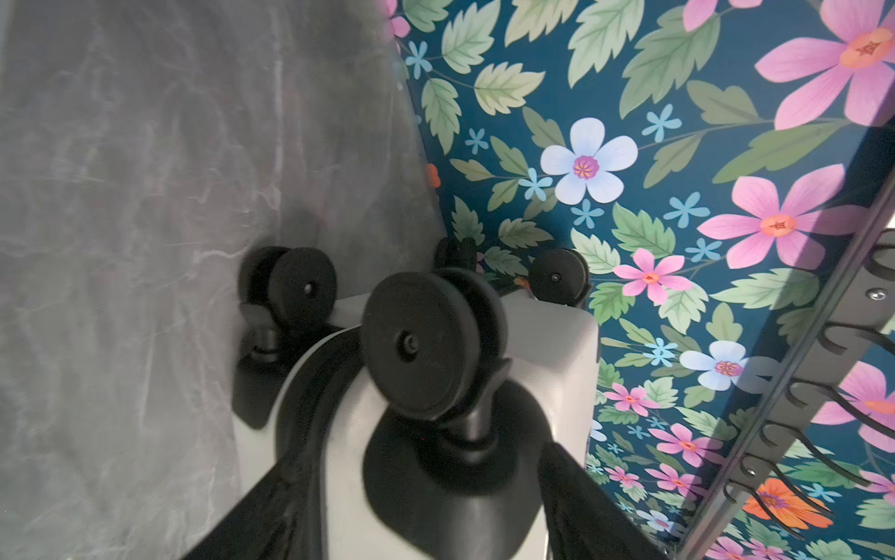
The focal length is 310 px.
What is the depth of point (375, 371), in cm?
14.0
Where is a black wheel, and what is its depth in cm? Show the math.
Location: (417, 327)
Endpoints: (420, 273), (420, 419)
Apparent size = 419 - 273 = 146 px
Real size ≈ 5.7 cm
Distance = focal length * real size / apparent size = 310 * 5.7 / 146 = 12.1 cm
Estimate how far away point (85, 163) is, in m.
0.160
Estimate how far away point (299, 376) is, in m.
0.179
